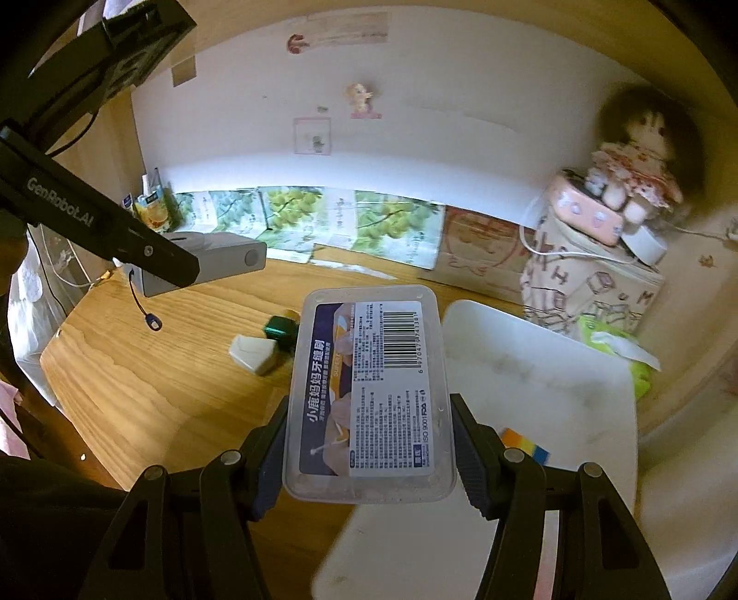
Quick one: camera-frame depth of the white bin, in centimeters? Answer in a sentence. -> Seen from the camera, the white bin lies at a depth of 29.0cm.
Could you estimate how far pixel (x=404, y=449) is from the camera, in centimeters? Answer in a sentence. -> Pixel (x=404, y=449) sits 8.8cm from the camera.
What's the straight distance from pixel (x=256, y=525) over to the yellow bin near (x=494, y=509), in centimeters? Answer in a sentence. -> No yellow bin in view, so I can't say.
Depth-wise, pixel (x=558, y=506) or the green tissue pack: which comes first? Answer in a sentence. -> Looking at pixel (x=558, y=506) and the green tissue pack, the camera sits closer to pixel (x=558, y=506).
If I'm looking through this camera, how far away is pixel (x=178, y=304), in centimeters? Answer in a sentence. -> Pixel (x=178, y=304) appears at a camera distance of 41.6cm.
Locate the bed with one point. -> The camera can't see the bed from here.
